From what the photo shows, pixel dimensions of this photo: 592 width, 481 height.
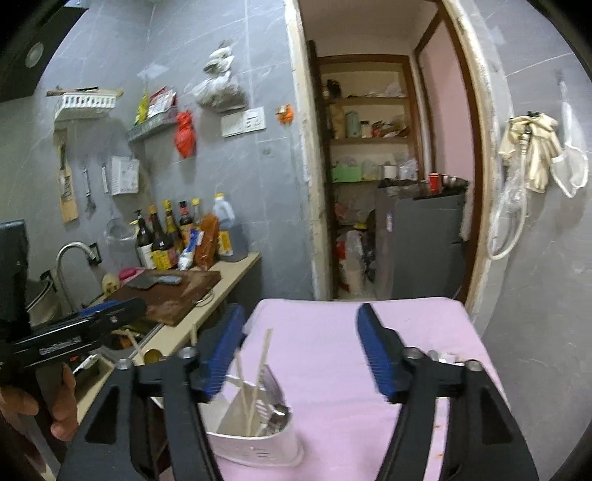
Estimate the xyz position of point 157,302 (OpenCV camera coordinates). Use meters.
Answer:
(-0.384, 0.145, 0.525)

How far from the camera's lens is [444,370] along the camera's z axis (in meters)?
0.063

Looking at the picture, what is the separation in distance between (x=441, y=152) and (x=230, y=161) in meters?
1.502

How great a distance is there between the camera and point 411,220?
1.058 meters

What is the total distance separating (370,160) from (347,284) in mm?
1127

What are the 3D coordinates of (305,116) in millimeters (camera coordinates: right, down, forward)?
(26, -453, 679)

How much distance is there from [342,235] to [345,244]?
0.391ft

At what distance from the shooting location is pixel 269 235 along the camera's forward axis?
852mm

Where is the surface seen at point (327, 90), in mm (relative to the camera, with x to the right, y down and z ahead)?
(262, -1396, 1633)

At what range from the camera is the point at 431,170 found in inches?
61.85

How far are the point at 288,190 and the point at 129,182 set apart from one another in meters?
0.654

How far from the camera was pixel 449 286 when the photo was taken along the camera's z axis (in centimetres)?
115.1

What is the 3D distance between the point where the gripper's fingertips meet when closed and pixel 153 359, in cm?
21.6

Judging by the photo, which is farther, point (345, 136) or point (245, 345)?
point (345, 136)

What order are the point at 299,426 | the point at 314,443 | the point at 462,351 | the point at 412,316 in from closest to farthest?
the point at 314,443 < the point at 299,426 < the point at 462,351 < the point at 412,316

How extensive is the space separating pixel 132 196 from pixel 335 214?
141.0cm

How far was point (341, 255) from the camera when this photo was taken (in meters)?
1.736

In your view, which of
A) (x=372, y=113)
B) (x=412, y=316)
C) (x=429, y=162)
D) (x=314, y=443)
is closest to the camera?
(x=314, y=443)

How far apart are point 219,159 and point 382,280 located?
1223mm

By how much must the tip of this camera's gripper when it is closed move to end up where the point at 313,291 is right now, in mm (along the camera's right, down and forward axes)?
(64, 129, 775)

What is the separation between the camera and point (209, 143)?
0.761 m

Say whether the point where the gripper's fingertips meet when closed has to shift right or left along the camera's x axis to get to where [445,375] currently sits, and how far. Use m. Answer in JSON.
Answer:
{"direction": "right", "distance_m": 0.053}

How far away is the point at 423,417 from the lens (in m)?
0.043

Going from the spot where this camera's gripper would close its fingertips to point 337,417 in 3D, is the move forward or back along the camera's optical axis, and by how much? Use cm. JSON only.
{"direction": "forward", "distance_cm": 12.8}

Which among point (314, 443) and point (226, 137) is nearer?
point (314, 443)

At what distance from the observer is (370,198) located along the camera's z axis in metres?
1.898
